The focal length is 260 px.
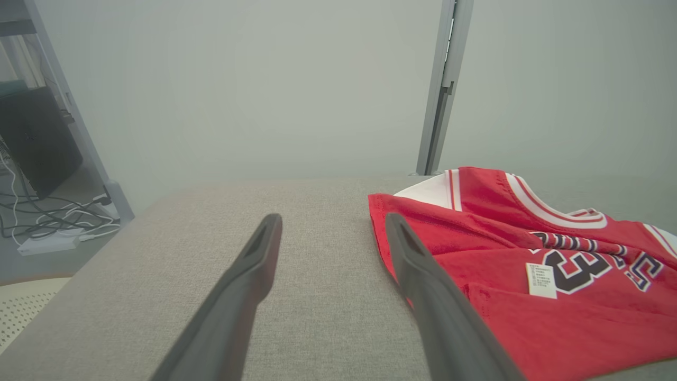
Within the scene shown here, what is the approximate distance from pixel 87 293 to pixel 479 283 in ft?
1.362

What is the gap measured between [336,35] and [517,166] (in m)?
0.664

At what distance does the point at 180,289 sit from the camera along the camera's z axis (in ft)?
0.887

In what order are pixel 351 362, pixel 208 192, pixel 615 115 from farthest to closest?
pixel 615 115 → pixel 208 192 → pixel 351 362

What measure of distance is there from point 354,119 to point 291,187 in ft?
1.167

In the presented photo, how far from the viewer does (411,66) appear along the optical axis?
0.657 m

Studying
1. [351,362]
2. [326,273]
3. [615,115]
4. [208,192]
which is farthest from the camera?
[615,115]

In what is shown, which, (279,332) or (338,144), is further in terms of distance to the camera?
(338,144)

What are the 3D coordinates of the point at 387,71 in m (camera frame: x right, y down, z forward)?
(0.126, -0.342, 0.662)

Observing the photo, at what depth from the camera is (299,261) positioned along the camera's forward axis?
0.298 m

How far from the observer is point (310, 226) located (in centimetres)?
35.4

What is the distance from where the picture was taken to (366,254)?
11.97 inches

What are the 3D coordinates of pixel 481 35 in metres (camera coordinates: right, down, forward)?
(0.354, -0.418, 0.624)

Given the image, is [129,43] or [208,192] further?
[129,43]

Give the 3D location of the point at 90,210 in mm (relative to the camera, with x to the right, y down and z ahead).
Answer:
(-1099, 31, 1095)

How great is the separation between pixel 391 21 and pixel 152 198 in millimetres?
878

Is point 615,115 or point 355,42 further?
point 615,115

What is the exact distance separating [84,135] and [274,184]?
2.254ft

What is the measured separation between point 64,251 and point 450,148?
4.687 ft

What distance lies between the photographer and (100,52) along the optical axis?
2.006 ft

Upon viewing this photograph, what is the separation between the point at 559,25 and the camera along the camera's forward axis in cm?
61.0

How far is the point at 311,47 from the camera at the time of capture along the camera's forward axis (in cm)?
62.9

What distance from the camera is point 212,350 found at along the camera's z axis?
2.20 inches
